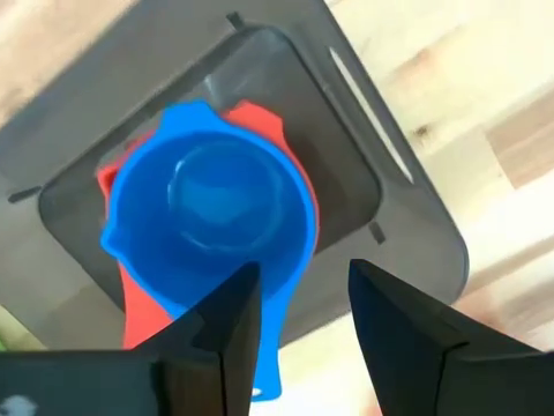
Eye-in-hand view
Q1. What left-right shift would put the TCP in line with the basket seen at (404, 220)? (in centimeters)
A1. right: 6.4 centimeters

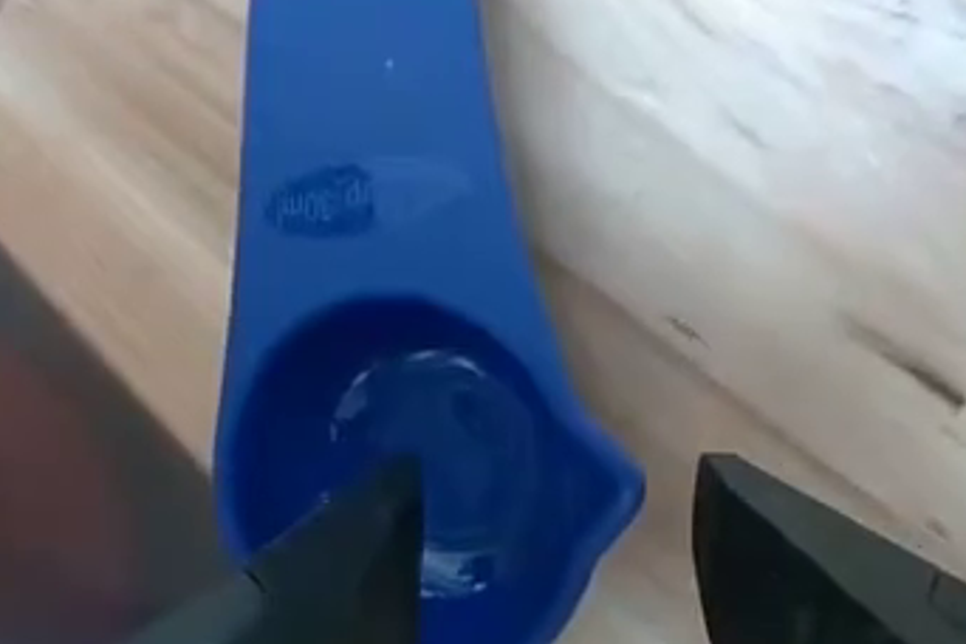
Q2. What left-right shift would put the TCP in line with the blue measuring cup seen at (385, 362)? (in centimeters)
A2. left: 2.4 centimeters

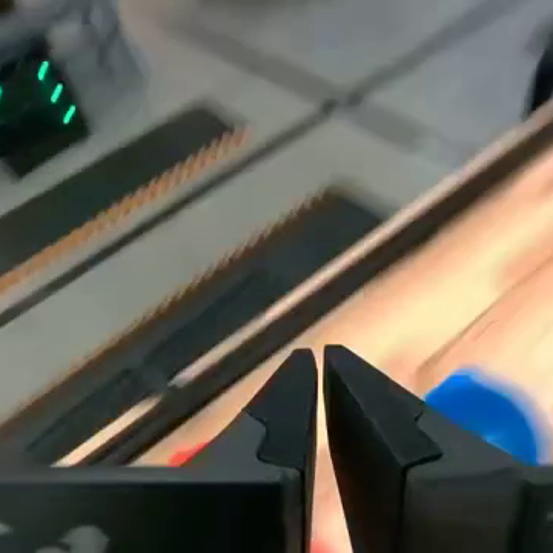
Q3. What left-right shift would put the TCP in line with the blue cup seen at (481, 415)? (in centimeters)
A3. right: 14.0 centimeters

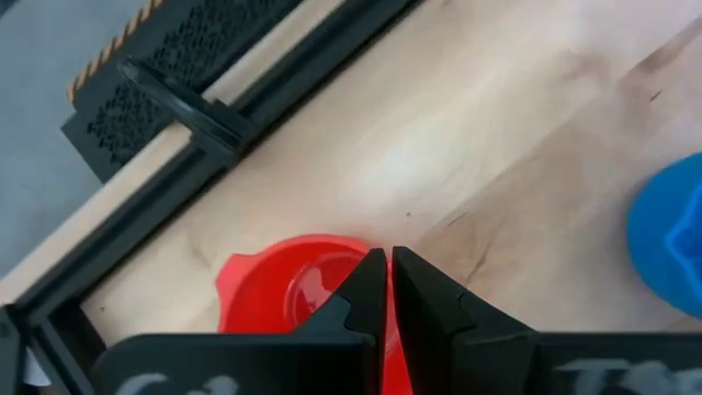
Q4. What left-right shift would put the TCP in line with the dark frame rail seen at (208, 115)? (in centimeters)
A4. left: 8.0 centimeters

